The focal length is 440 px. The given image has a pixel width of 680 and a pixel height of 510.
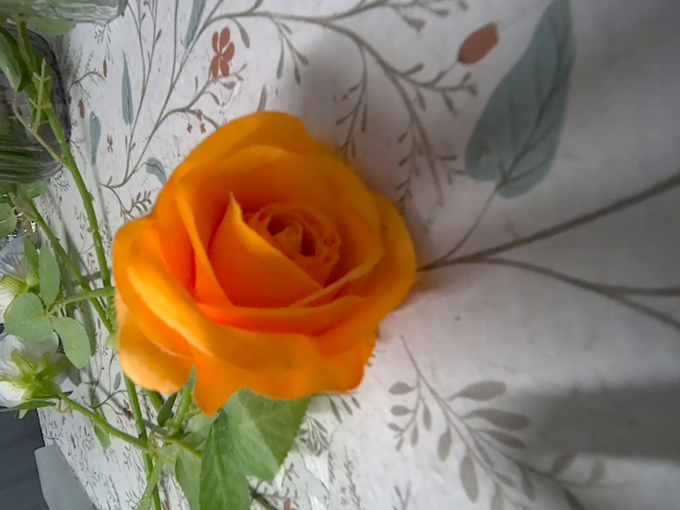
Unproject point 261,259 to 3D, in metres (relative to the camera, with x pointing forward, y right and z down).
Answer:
(0.094, -0.017, 0.001)

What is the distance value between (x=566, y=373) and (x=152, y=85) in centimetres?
19.2

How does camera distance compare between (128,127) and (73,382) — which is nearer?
(128,127)

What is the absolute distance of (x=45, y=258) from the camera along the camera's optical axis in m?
0.345

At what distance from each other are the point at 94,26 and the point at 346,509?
0.845 ft

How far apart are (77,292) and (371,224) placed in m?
0.306

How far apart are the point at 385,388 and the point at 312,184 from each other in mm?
59

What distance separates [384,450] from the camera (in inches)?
5.22

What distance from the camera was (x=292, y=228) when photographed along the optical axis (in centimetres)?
10.6

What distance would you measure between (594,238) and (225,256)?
71mm

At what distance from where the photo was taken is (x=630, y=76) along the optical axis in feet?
0.276

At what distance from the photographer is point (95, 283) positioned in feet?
1.012

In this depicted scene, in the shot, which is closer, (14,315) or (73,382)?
(14,315)

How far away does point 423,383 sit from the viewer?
120mm

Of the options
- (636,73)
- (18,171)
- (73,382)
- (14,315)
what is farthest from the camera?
(73,382)

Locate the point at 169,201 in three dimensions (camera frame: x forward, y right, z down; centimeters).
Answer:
(9.7, -3.9, -1.1)

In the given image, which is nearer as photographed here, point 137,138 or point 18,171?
point 137,138

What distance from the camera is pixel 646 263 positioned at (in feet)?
0.281

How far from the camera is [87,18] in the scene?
0.207m

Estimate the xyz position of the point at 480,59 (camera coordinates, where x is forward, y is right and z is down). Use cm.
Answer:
(9.9, 2.7, -3.7)

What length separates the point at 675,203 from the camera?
0.082m

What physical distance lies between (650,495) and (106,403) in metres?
0.360

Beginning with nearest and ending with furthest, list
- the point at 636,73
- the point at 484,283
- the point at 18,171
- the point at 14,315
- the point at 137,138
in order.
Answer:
the point at 636,73, the point at 484,283, the point at 137,138, the point at 18,171, the point at 14,315
